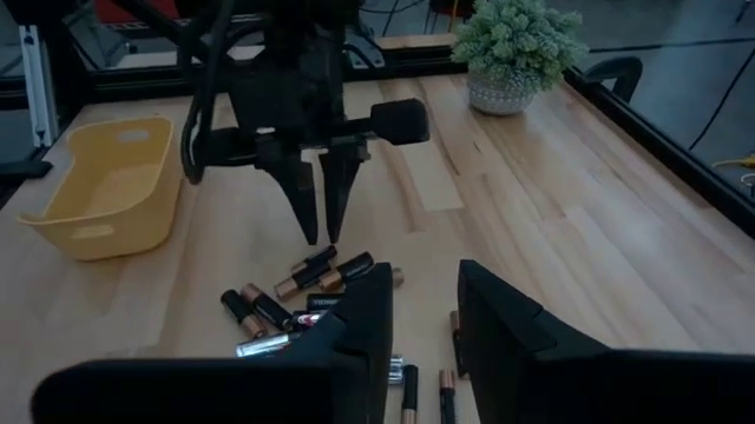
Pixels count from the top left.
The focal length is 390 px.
How much approach distance remains between the fingertips and the black-and-copper battery at (355,266)?
a) 72 mm
b) 117 mm
c) 191 mm
=> c)
How far do the fingertips need to slide left or right to match up with the black-and-copper battery at (355,266)?
a) left: 32 mm
b) right: 32 mm
=> a)
I need to line up with the yellow tray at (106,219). How far sideways?
a) right: 230 mm
b) left: 230 mm
=> b)
Given the gripper's current pointing direction, how far ahead of the fingertips is the Duracell battery at (231,299)?
a) 1043 mm
b) 159 mm
c) 557 mm
d) 298 mm
=> b)
How far must you still advance to be level with the yellow tray?
a) 187 mm
b) 373 mm
=> a)
Which horizontal and vertical shift centers the end effector on the copper-topped battery at (302,280)?
a) left: 75 mm and down: 105 mm
b) left: 75 mm and up: 105 mm
c) right: 75 mm and up: 105 mm
d) right: 75 mm and down: 105 mm
=> a)
How much further along its pointing direction must the tool tip go to reach the level of the copper-topped battery at (302,280)?
a) 101 mm
b) 178 mm
=> b)
What translation, sideways and vertical only, points the jaws at the Duracell battery at (231,299)?
a) right: 127 mm and down: 111 mm
b) left: 127 mm and up: 111 mm
c) left: 127 mm and down: 111 mm
d) right: 127 mm and up: 111 mm
=> c)
